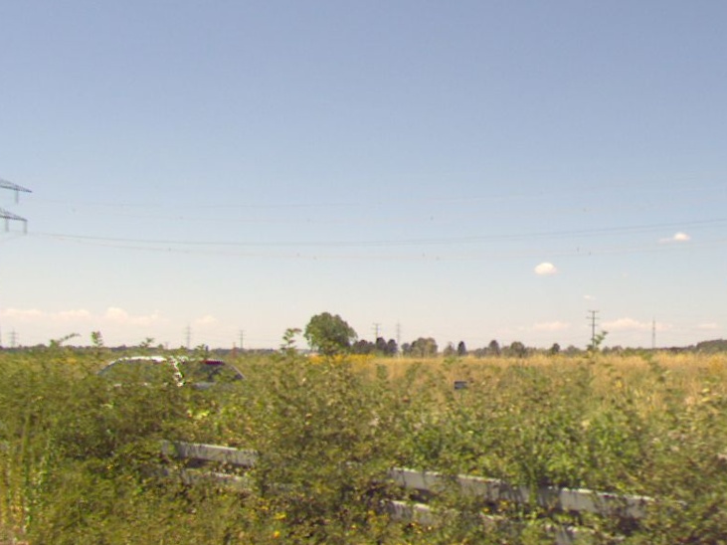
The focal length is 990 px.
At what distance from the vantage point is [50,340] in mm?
9292

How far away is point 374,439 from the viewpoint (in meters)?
6.49

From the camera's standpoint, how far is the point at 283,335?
670cm

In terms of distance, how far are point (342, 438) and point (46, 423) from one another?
344 cm

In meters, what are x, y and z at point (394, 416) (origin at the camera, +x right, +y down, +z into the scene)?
(0.20, 0.87, 6.13)

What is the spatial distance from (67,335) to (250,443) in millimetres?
2959

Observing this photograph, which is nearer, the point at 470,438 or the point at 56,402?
the point at 470,438

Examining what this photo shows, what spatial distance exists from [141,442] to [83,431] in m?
0.44

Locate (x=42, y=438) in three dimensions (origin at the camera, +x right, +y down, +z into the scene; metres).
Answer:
(-2.63, 1.37, 8.81)

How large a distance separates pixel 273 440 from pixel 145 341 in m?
1.28

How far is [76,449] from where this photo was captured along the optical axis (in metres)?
8.24

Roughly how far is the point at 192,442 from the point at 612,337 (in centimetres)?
380

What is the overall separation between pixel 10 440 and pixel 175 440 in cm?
219

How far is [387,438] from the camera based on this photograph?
20.5ft

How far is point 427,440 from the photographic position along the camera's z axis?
610 centimetres

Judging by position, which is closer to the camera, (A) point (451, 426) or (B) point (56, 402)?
(A) point (451, 426)

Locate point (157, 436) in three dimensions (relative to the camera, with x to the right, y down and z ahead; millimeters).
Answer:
(-1536, 1230, 7909)

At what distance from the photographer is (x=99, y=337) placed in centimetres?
921

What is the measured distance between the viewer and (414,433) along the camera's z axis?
5.85m

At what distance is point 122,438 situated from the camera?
8.30 metres
